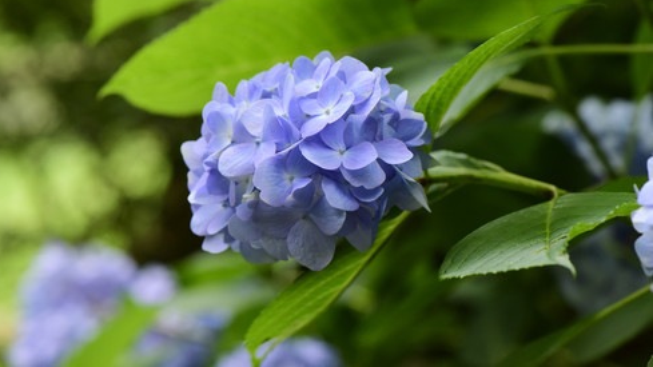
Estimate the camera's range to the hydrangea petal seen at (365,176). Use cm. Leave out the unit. 65.5
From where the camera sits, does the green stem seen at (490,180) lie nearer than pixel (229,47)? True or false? true
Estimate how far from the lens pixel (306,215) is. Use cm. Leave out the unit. 67.3
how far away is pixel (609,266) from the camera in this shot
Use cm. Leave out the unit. 103.4
